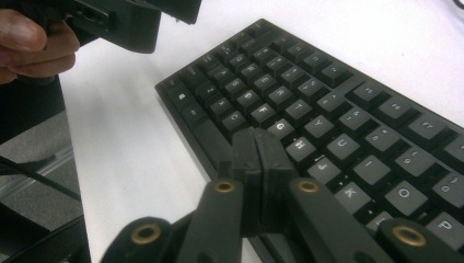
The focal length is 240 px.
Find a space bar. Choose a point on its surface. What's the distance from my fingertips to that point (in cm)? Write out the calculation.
Where the fingertips would meet: pixel (250, 145), depth: about 11.2 cm
Space bar: pixel (217, 147), depth: about 16.2 cm
Forward = object depth - fingertip depth = 16.2 - 11.2 = 5.0 cm
Right of the fingertips: about -1.9 cm
Down from the fingertips: about 0.4 cm
Straight-line distance = sqrt(forward^2 + right^2 + down^2) = sqrt(5.0^2 + (-1.9)^2 + 0.4^2) = 5.4 cm
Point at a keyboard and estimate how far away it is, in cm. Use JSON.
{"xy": [366, 141], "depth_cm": 13.4}
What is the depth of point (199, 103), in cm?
19.6
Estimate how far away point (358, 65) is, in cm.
19.8
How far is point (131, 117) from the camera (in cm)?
22.7
